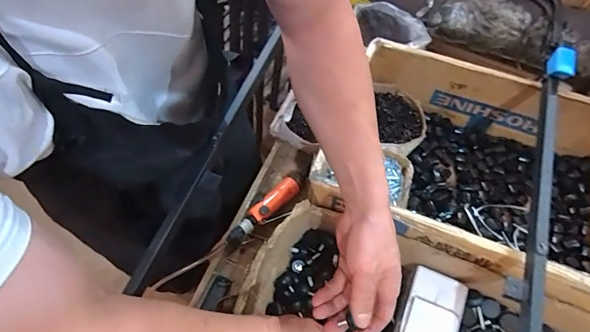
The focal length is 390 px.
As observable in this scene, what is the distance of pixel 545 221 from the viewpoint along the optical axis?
1.757ft

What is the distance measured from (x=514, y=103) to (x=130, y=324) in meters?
0.750

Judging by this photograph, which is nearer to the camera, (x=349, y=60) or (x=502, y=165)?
(x=349, y=60)

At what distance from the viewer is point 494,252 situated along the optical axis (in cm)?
57.5

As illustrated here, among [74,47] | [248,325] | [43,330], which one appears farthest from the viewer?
[248,325]

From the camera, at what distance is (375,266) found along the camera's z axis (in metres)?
0.450

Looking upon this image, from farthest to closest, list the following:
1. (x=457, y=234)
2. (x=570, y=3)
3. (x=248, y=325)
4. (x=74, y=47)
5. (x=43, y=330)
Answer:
(x=570, y=3), (x=457, y=234), (x=248, y=325), (x=43, y=330), (x=74, y=47)

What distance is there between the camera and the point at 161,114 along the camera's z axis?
414 mm

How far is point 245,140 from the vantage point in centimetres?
88.9

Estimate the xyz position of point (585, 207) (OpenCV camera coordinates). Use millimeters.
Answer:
(556, 80, 751)

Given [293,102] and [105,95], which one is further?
[293,102]

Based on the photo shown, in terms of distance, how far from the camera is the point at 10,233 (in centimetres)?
27.1

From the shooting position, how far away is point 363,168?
0.467 meters

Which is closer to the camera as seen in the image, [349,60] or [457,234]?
[349,60]

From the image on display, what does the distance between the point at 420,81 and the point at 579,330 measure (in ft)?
1.664

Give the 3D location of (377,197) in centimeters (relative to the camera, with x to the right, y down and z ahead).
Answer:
(9.7, 3.7, 45.9)

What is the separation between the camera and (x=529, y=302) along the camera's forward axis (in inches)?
19.39

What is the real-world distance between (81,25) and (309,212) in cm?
45.5

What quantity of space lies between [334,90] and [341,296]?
0.257 m

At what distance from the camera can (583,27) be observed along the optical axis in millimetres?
780

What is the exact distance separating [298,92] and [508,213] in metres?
0.523

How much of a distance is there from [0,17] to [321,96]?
1.055 ft

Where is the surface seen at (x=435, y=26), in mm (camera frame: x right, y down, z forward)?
(303, -301, 847)
